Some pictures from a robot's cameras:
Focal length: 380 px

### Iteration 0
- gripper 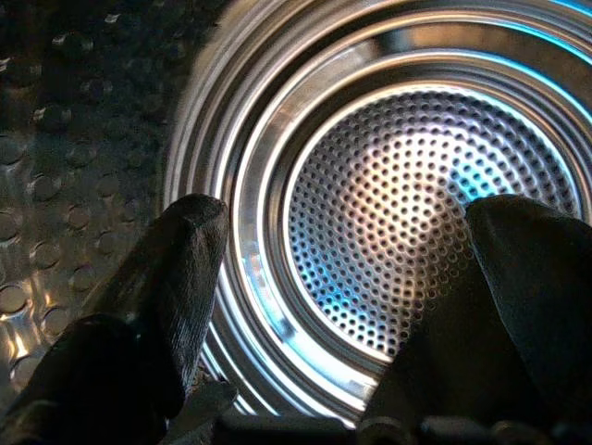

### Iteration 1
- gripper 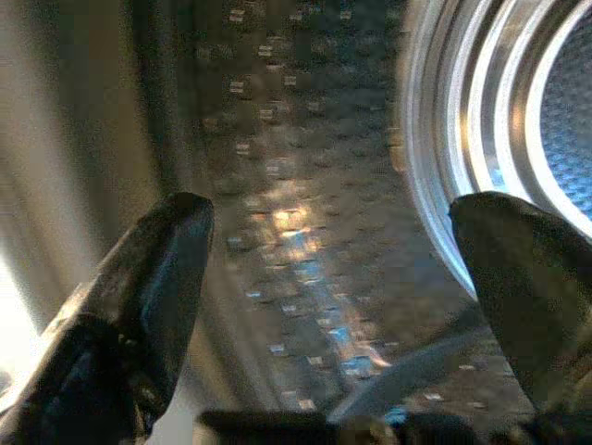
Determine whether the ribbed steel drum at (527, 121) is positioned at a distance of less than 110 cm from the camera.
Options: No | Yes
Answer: Yes
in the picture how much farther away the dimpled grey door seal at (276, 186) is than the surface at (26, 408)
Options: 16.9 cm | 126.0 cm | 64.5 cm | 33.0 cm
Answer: 33.0 cm
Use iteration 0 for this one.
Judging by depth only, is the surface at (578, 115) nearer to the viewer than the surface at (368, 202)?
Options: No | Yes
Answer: Yes
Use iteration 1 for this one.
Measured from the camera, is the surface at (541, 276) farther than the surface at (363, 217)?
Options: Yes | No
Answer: No
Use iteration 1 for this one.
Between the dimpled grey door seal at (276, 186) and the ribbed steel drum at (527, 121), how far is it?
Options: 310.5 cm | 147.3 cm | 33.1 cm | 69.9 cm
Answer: 33.1 cm
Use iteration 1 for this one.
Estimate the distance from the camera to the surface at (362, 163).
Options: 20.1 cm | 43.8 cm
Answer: 43.8 cm
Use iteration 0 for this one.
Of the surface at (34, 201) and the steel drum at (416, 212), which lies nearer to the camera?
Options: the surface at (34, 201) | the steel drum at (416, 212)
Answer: the surface at (34, 201)
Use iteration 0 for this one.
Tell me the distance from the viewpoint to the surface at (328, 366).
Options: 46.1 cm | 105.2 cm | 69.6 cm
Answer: 46.1 cm
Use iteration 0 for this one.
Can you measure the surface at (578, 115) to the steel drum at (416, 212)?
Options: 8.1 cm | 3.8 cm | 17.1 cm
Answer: 17.1 cm
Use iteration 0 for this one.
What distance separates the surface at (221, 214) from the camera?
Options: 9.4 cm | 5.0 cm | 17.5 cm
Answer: 9.4 cm
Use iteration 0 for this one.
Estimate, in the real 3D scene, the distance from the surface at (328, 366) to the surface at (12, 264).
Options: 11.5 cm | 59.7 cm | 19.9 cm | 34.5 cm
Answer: 34.5 cm
